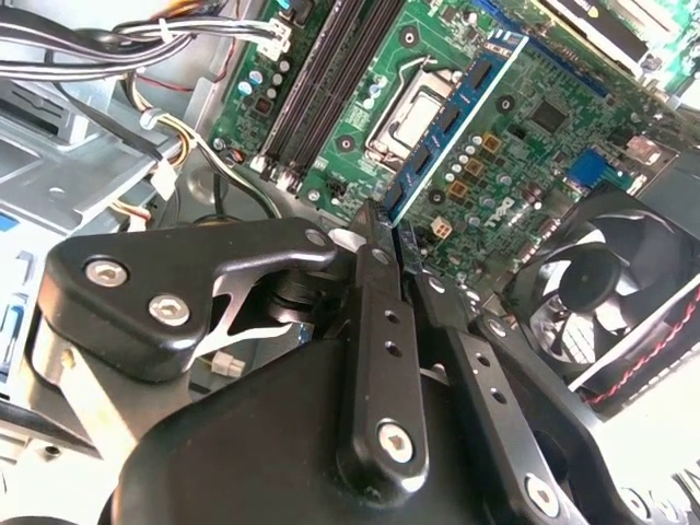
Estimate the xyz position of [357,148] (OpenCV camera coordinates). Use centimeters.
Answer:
(0.6, -7.4, 29.1)

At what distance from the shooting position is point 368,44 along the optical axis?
25.6 cm

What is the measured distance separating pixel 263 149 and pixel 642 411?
24.8 centimetres

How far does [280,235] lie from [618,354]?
0.560 ft

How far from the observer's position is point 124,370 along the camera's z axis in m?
0.072

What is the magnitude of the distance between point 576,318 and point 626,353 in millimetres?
38

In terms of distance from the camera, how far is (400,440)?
0.218 feet

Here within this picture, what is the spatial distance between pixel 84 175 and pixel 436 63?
0.204 meters

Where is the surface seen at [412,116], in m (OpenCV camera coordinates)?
(0.041, -0.090, 0.275)

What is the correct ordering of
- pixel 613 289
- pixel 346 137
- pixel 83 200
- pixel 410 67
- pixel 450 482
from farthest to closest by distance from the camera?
pixel 346 137, pixel 410 67, pixel 613 289, pixel 83 200, pixel 450 482

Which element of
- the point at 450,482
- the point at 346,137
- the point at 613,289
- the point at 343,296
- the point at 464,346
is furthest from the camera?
the point at 346,137

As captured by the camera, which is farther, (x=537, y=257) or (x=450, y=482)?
(x=537, y=257)

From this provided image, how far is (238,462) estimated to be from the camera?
6.0 cm

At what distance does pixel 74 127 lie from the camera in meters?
0.288

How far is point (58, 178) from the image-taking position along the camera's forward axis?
0.185 m

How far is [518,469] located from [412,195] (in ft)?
0.355

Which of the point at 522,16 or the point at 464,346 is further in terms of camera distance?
the point at 522,16

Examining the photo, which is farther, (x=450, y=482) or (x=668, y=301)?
(x=668, y=301)

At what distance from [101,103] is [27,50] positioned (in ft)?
0.142

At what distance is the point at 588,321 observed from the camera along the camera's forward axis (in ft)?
0.729

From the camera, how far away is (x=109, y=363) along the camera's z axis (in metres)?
0.072

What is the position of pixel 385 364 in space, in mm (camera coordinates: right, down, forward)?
(7, 20, 81)

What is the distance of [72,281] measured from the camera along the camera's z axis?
0.070 m
